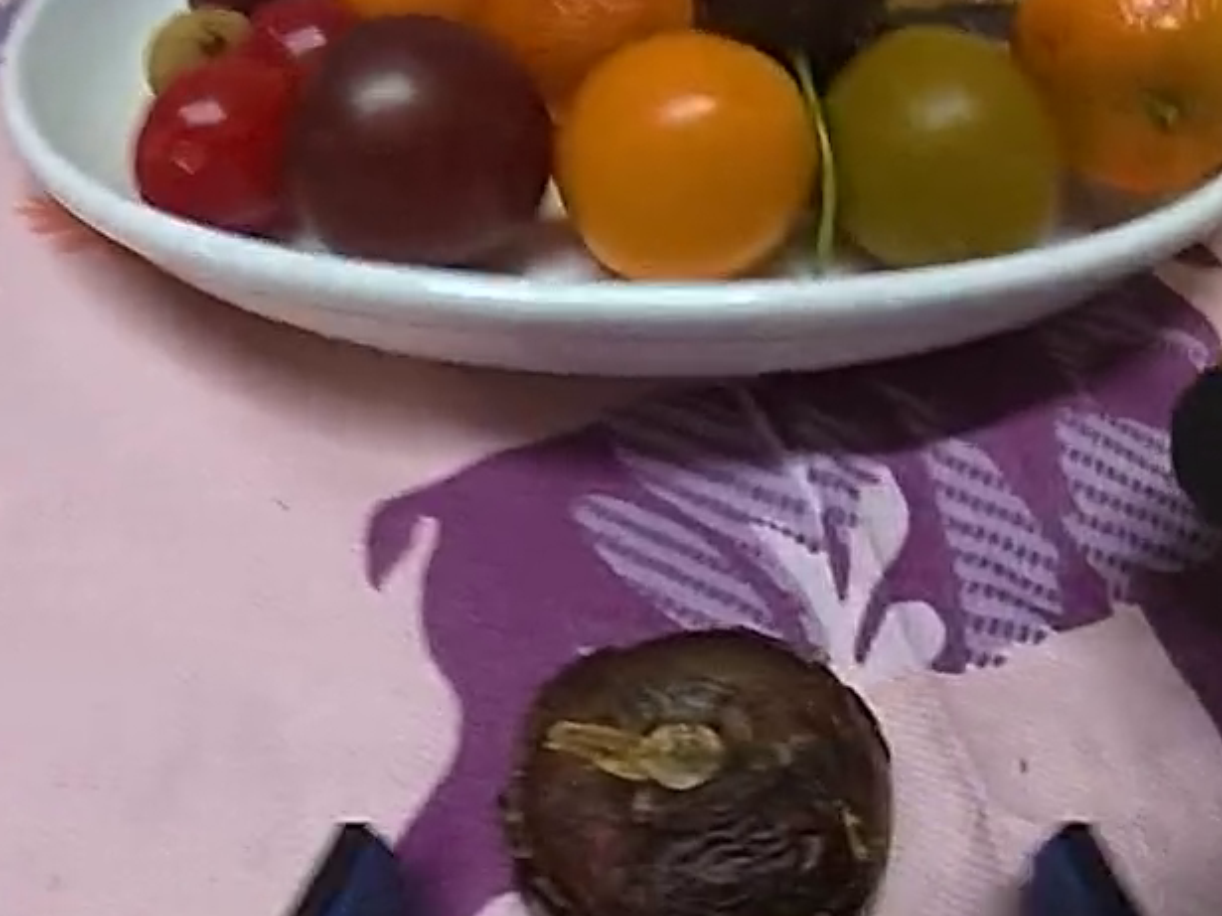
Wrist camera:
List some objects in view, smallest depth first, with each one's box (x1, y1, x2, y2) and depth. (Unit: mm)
dark brown round fruit: [288, 16, 552, 264]; 162 mm
green round fruit: [825, 24, 1061, 266]; 166 mm
red cherry tomato: [135, 46, 298, 232]; 169 mm
green round fruit: [145, 8, 252, 93]; 203 mm

